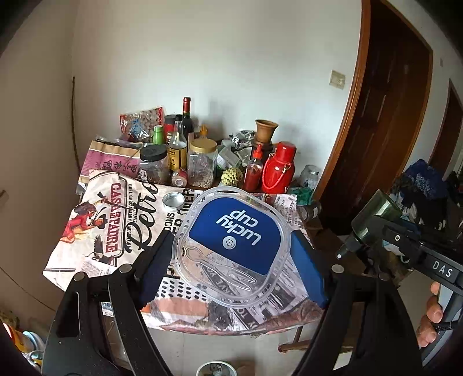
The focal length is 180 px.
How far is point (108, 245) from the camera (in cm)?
36.6
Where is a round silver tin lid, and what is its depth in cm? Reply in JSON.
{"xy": [173, 200], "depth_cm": 52.9}
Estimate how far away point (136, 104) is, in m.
0.68
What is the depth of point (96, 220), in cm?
41.6
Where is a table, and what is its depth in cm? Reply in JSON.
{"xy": [95, 260], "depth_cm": 32.2}
